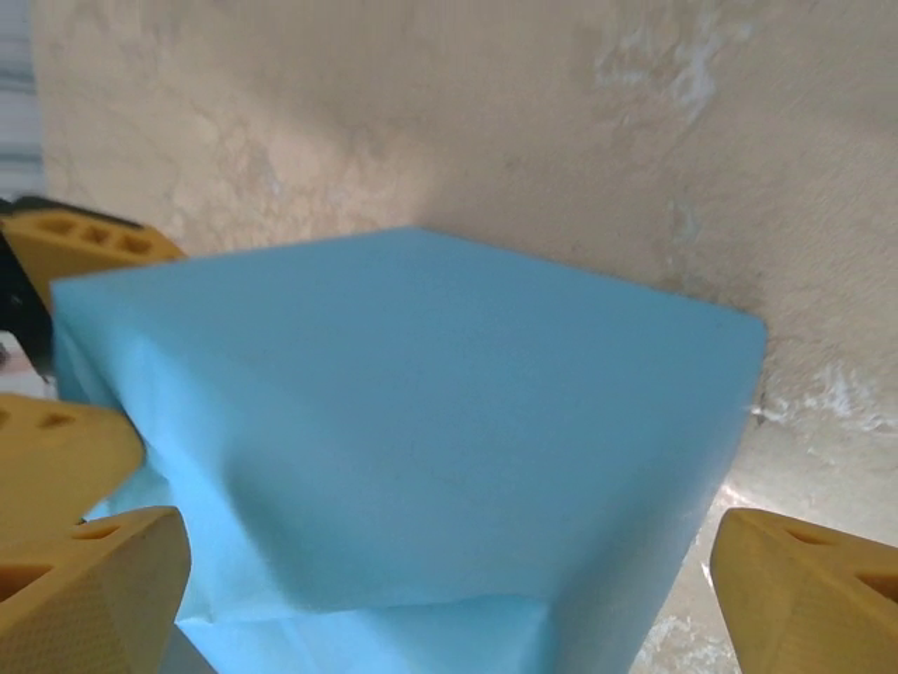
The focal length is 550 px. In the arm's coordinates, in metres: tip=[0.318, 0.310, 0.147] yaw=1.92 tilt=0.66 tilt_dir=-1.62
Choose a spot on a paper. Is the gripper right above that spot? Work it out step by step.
Paper: at (421, 420)
Going straight down, the gripper lands at: (449, 533)
Error right in the image ≈ -0.013 m
Error up in the image ≈ 0.015 m
Image right, in the arm's axes = (cos(yaw), sin(yaw)) = (cos(1.92), sin(1.92)) = (-0.342, 0.940)
Image up, in the arm's axes = (-sin(yaw), cos(yaw)) = (-0.940, -0.342)
Move = error right × image right + error up × image up = -0.013 × (-0.342, 0.940) + 0.015 × (-0.940, -0.342) = (-0.010, -0.017) m
Target = tip + move = (0.318, 0.310) + (-0.010, -0.017) = (0.308, 0.293) m
Length of the move = √((-0.010)² + (-0.017)²) = 0.01972 m
Lined up (within 0.02 m)? 0.01972 < 0.02, so yes
